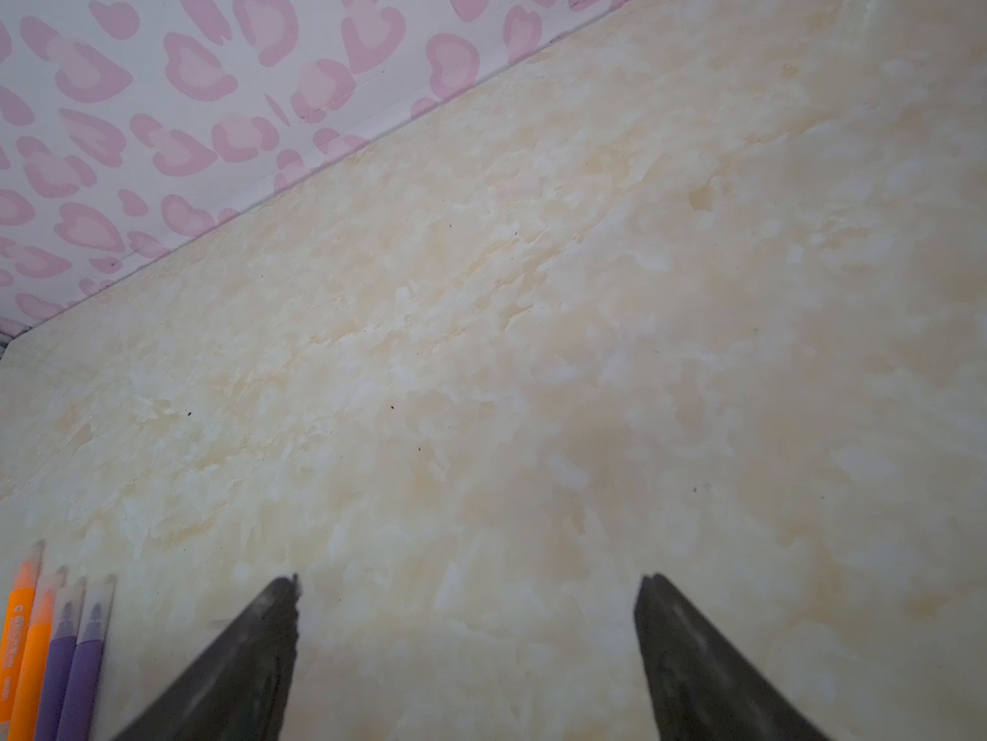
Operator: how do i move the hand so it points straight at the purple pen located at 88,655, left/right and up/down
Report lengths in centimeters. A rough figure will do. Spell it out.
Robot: left twenty-six centimetres; down twenty-three centimetres
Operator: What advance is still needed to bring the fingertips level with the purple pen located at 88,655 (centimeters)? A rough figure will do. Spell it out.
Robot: twelve centimetres
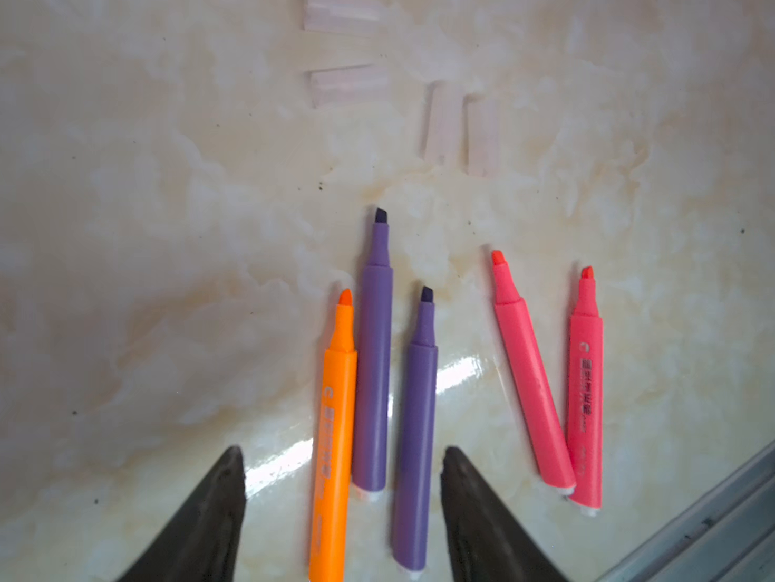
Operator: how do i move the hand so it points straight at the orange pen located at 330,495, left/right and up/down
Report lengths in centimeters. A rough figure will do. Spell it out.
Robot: left one centimetre; down seven centimetres
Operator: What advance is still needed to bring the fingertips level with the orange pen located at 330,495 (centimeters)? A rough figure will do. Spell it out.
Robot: three centimetres
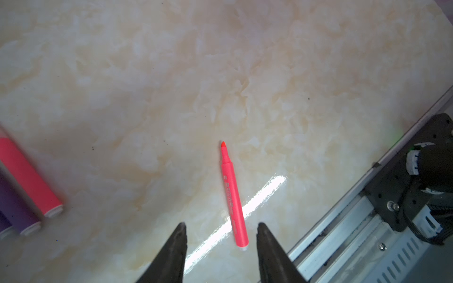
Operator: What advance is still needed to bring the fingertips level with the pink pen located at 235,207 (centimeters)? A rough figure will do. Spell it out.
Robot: eight centimetres
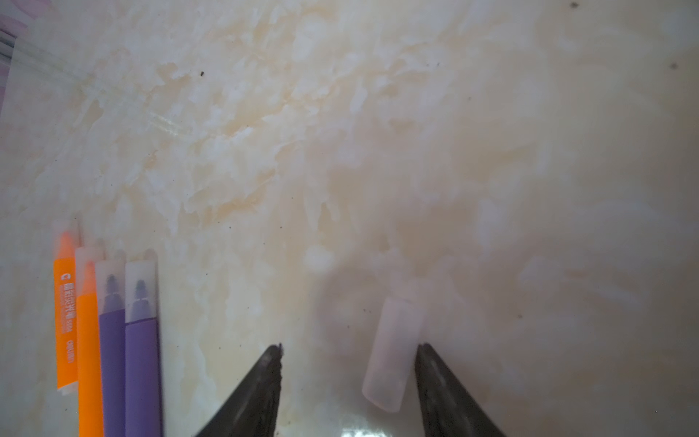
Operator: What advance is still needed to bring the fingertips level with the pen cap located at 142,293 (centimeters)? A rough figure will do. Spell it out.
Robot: six centimetres
